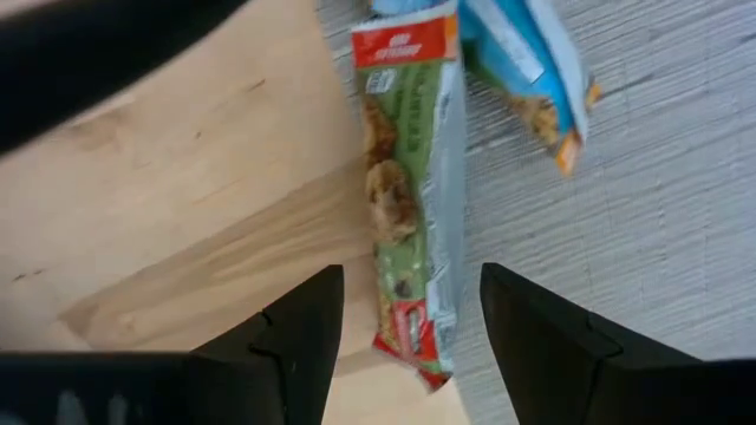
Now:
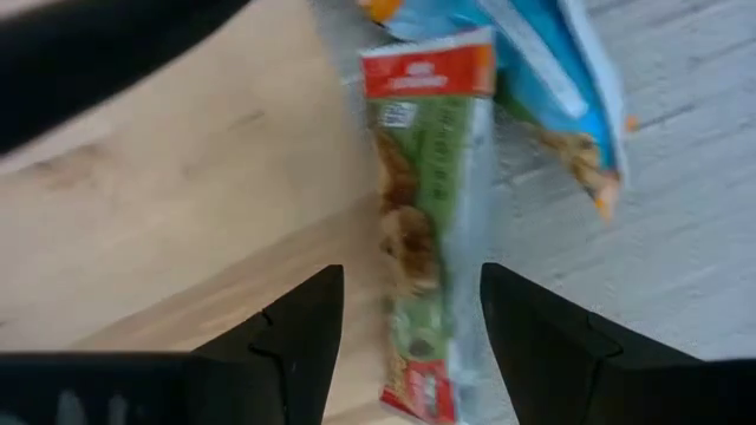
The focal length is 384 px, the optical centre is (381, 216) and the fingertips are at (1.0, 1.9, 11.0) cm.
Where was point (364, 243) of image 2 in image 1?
[354, 198]
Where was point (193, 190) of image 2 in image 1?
[204, 152]
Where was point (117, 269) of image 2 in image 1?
[136, 225]
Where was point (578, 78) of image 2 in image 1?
[535, 45]
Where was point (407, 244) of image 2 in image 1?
[388, 194]
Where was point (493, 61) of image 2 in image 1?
[458, 30]
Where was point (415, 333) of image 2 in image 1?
[398, 275]
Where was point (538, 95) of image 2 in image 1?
[502, 62]
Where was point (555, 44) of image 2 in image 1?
[513, 14]
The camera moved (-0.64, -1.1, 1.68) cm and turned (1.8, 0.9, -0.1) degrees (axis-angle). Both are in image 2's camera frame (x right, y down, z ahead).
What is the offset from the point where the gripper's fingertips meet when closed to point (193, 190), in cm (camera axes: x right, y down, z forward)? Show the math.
Match in image 1: (204, 152)
Lens distortion: small
With the camera's turn undone = (204, 152) rotated by (-1.8, -0.9, 0.1) degrees = (198, 164)
Disparity in y = 164 − 190 = -26 px
Pixels from centre = 164 − 216 = -52 px
Depth = (focal length × move down − pixels from centre × move ahead) ÷ disparity = (384 × (-1.1) − (-52) × 1.68) ÷ (-26) = (-422.4 − (-87.36)) ÷ (-26) = -335.04 ÷ (-26) = 12.9 cm
Right of the camera = (x − centre x) × depth ÷ focal length = (193 − 381) × 12.9 ÷ 384 = -6.3 cm
Down from the camera = (y − centre y) × depth ÷ focal length = (190 − 216) × 12.9 ÷ 384 = -0.9 cm
Offset = (right, down, depth) − fingertips = (-6.3, -0.9, 12.9) − (1.0, 1.9, 11.0) = (-7.3, -2.8, 1.9) cm
Would closing now pinch that exact spot? no
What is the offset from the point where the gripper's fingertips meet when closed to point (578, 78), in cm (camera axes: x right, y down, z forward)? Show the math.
Match in image 1: (535, 45)
Lens distortion: small
With the camera's turn undone = (535, 45) rotated by (-1.8, -0.9, 0.1) degrees = (526, 61)
Disparity in x = 526 − 578 = -52 px
Pixels from centre = 526 − 381 = 145 px
Depth = (focal length × move right − pixels from centre × move ahead) ÷ disparity = (384 × (-0.64) − 145 × 1.68) ÷ (-52) = (-245.76 − 243.6) ÷ (-52) = -489.36 ÷ (-52) = 9.4 cm
Right of the camera = (x − centre x) × depth ÷ focal length = (578 − 381) × 9.4 ÷ 384 = 4.8 cm
Down from the camera = (y − centre y) × depth ÷ focal length = (78 − 216) × 9.4 ÷ 384 = -3.4 cm
Offset = (right, down, depth) − fingertips = (4.8, -3.4, 9.4) − (1.0, 1.9, 11.0) = (3.8, -5.3, -1.6) cm
Would closing now pinch that exact spot? no
